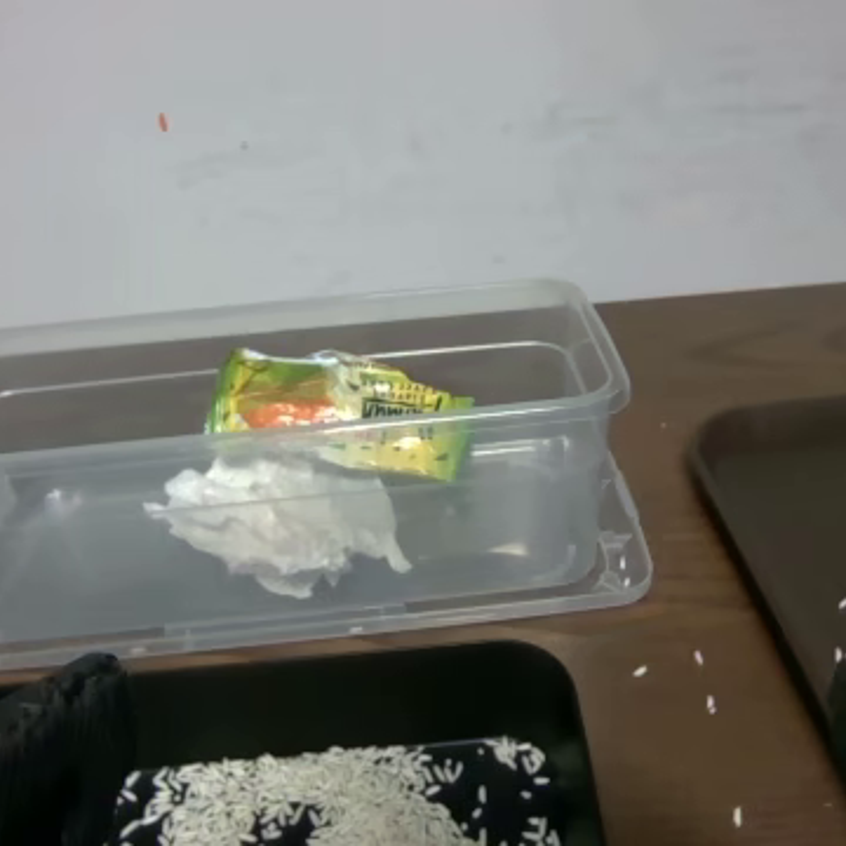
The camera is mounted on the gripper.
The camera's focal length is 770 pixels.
- measured fingertip distance to the crumpled tissue near 283,522: 8.6 inches
